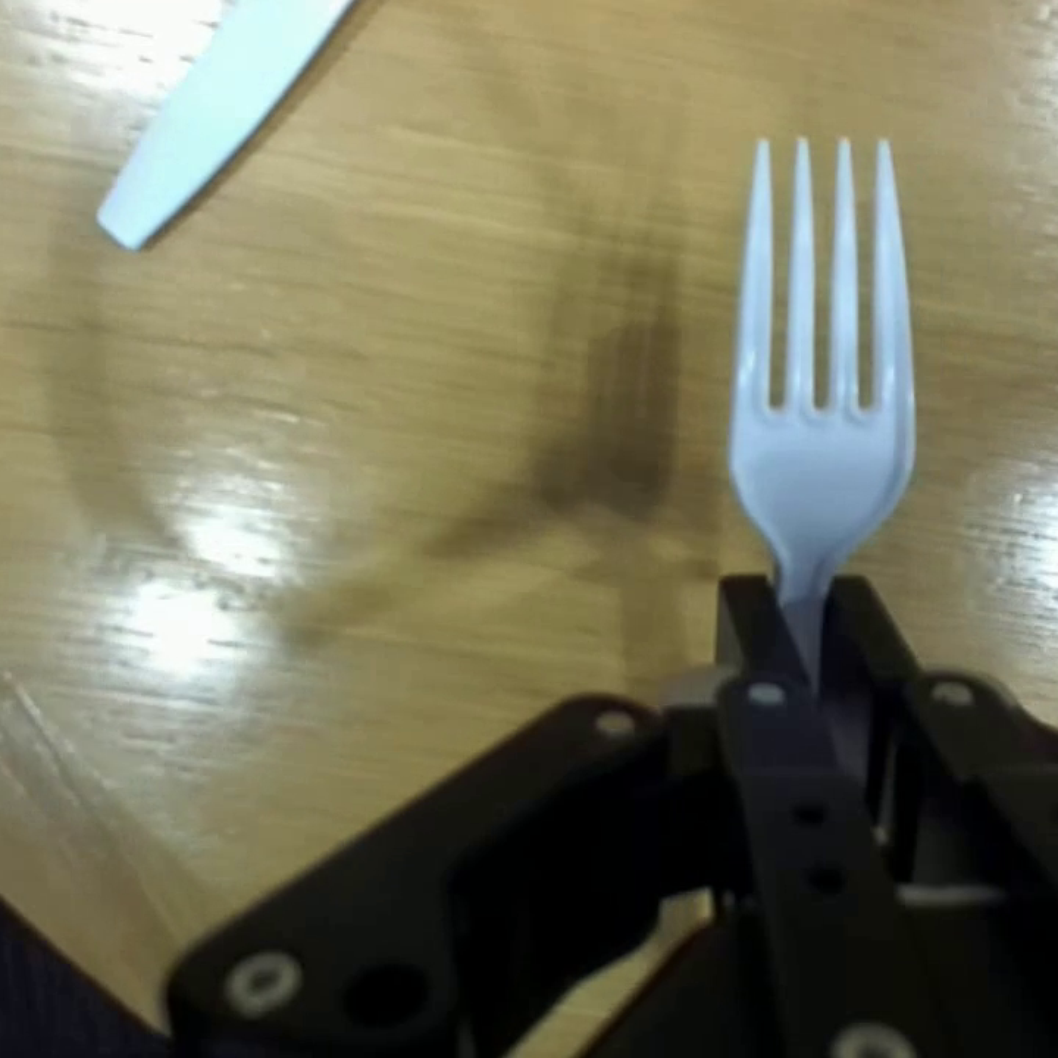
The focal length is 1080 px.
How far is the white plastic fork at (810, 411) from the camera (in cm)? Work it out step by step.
True span ~ 2.7 cm
Edge pixels: (731, 411), (914, 411)
Span in the image = 914 - 731 = 183 px
Depth = focal length * true span / span in the image = 1080 * 2.7 / 183 = 15.9 cm
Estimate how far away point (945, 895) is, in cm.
9.7
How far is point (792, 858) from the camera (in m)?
0.09
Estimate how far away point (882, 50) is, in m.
0.17
